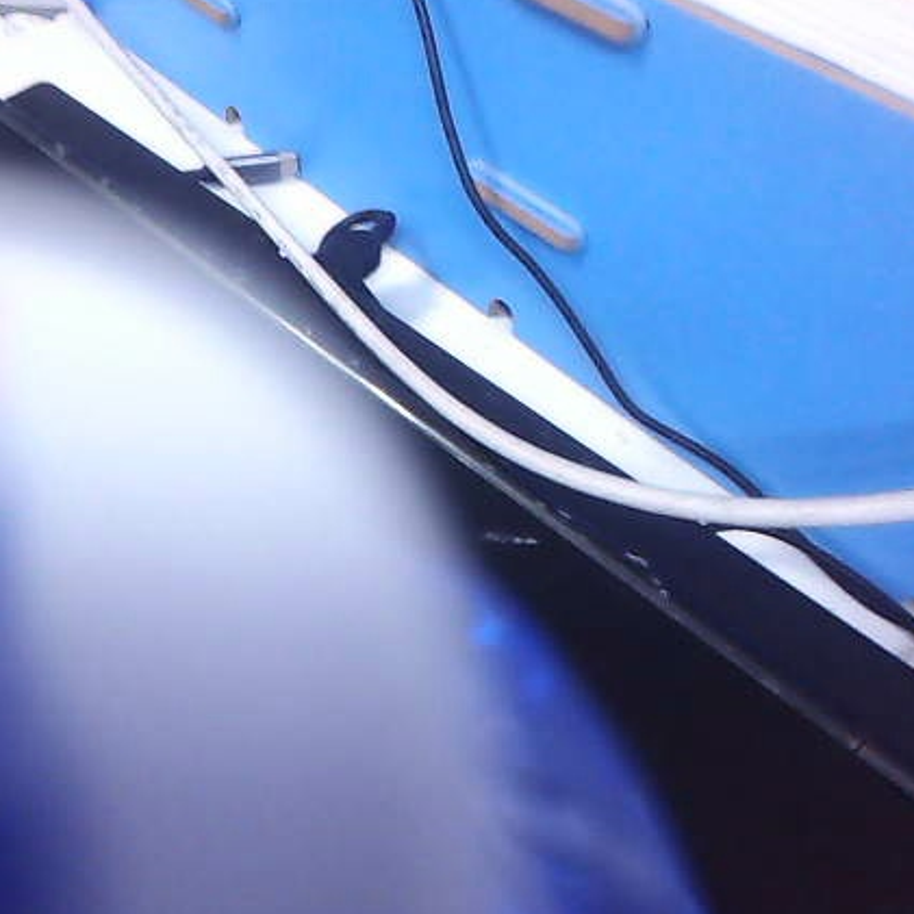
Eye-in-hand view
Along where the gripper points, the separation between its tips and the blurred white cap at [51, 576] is 0.105 m.
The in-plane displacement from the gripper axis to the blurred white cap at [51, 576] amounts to 0.054 m to the left and 0.069 m down.
